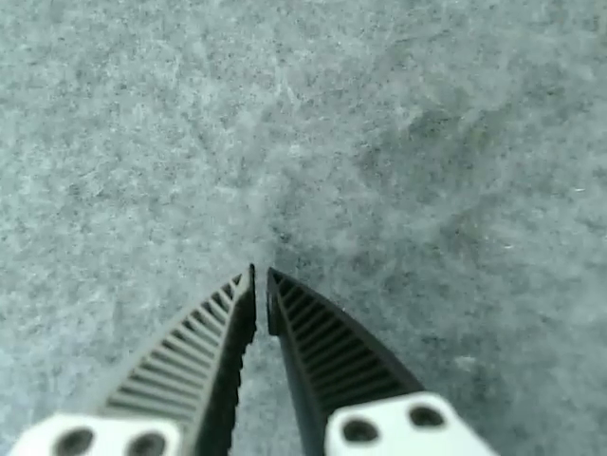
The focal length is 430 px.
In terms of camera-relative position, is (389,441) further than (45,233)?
No

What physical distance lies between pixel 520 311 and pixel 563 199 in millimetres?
45

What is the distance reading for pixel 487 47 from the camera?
0.174 metres

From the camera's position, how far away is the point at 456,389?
14.0 cm

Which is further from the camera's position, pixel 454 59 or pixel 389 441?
pixel 454 59

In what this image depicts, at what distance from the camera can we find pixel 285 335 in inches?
4.28

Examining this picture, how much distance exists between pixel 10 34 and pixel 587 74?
241 millimetres

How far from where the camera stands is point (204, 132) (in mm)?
168

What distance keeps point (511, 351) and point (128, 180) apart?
149mm

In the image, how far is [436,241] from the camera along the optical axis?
0.153 meters

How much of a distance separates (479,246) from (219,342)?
9.9cm

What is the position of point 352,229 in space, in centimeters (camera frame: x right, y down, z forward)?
(1.8, 0.0, 15.5)

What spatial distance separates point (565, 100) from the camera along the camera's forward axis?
16.7 centimetres

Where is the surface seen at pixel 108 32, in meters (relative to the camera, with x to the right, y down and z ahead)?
(-0.082, -0.084, 0.183)

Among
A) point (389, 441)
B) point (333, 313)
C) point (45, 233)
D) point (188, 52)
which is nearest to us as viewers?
point (389, 441)

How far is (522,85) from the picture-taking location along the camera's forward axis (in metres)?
0.169

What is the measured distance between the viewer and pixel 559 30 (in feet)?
0.576

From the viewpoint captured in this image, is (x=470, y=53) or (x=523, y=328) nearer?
(x=523, y=328)

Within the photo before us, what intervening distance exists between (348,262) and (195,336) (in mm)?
67

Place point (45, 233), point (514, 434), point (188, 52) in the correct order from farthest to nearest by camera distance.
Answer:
point (188, 52), point (45, 233), point (514, 434)

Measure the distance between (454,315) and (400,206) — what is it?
0.139 feet

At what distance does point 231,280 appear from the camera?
12.5 cm

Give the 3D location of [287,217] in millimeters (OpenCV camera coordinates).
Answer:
(-5, -5, 157)
